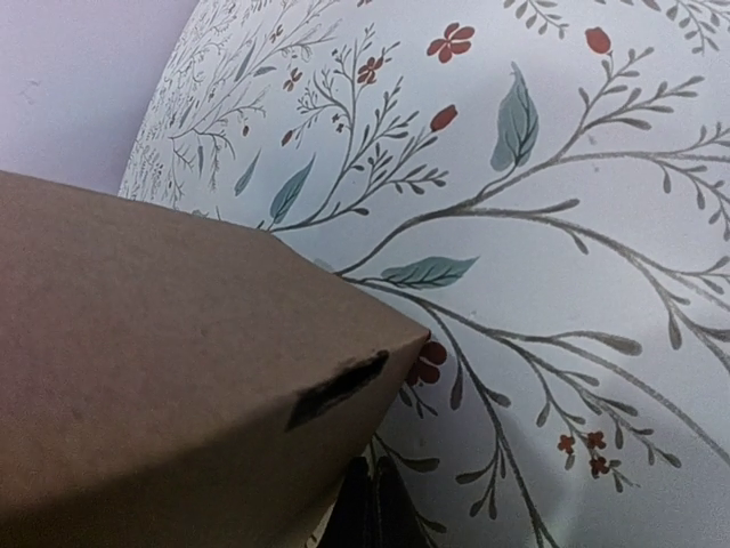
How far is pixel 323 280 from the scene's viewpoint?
11.0 centimetres

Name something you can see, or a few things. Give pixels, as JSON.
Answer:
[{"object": "box", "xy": [171, 377]}]

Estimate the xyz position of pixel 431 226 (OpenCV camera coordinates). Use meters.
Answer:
(0.017, -0.012, 0.102)

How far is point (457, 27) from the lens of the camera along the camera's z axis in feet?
0.349

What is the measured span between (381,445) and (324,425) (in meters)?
0.039

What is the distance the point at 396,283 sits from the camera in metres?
0.106

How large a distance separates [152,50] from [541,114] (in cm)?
64.6

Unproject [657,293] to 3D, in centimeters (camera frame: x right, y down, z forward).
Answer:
(5.6, 0.4, 6.0)

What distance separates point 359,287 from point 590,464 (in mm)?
78

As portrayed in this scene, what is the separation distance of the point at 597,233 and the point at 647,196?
1.4cm

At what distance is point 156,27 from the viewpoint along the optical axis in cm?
48.3

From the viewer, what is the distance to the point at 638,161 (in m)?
0.066

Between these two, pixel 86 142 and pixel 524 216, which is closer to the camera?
pixel 524 216

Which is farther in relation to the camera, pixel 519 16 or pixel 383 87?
pixel 383 87

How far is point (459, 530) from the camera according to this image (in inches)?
3.06

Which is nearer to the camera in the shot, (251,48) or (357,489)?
(357,489)

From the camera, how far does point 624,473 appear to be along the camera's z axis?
5.7 cm

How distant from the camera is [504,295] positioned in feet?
0.275
